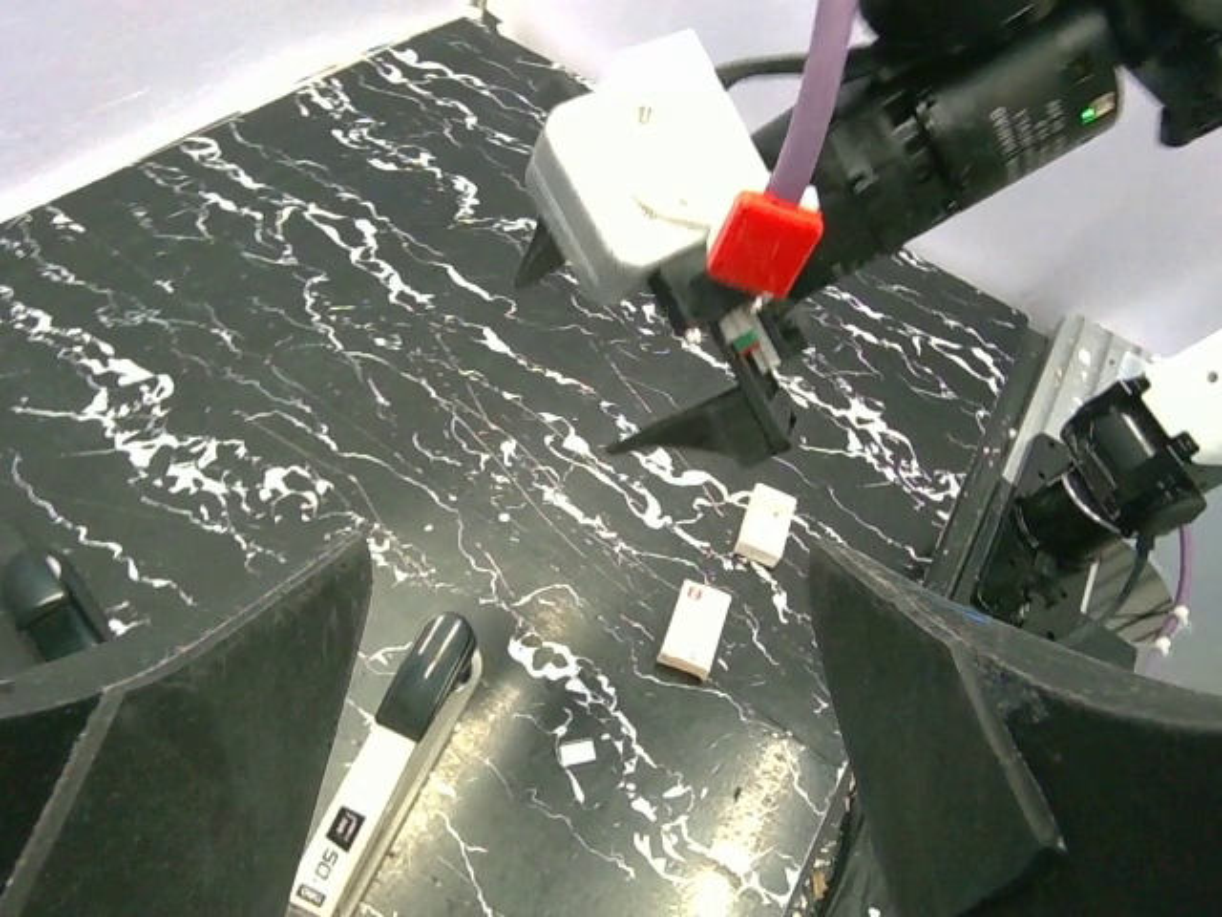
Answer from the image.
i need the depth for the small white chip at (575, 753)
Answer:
~413 millimetres
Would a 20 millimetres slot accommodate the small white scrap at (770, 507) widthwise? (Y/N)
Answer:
N
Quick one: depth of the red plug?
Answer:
~154 millimetres
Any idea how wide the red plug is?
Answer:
~19 millimetres
